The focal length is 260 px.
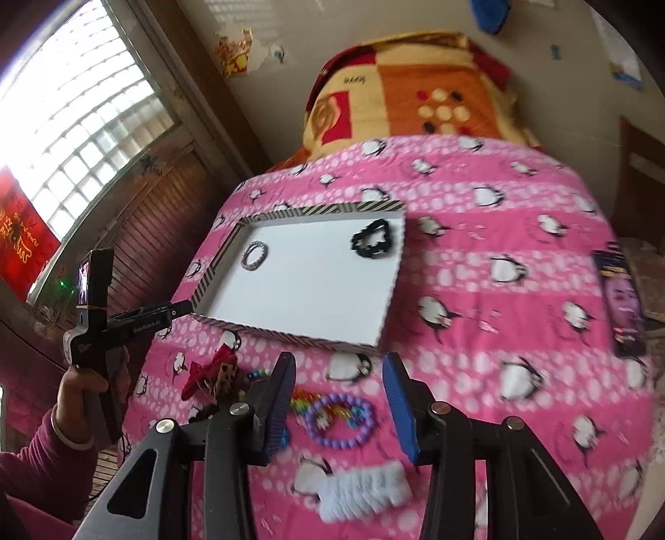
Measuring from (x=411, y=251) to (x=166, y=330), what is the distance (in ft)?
1.541

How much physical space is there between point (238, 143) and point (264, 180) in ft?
1.036

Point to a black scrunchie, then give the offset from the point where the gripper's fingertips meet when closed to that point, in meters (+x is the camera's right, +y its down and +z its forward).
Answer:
(373,241), offset (0.055, -0.115, 0.240)

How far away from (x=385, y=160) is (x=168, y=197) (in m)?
0.568

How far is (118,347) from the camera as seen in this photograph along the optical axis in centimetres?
19.6

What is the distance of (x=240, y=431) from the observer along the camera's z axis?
0.227ft

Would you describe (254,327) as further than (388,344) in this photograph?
Yes

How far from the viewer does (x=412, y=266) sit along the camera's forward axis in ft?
1.068

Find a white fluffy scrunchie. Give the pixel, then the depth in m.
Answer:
[366,494], 0.165 m

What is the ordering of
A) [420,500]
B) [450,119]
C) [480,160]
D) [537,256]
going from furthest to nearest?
1. [450,119]
2. [480,160]
3. [537,256]
4. [420,500]

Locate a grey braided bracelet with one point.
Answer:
[254, 256]

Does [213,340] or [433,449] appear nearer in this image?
[433,449]

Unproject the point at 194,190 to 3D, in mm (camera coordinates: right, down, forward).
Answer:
(-422, -313, 642)

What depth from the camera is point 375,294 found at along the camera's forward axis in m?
0.320

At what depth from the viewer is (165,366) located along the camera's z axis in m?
0.379

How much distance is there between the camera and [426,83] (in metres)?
0.407

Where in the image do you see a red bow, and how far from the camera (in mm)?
(208,370), 316 mm

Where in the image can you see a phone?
[619,299]

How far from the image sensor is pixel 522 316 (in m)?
0.235

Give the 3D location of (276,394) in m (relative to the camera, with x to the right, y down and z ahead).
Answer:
(-0.022, 0.037, 0.088)

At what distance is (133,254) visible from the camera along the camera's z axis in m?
0.484

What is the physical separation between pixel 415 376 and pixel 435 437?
0.640ft

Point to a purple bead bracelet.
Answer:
[339, 420]
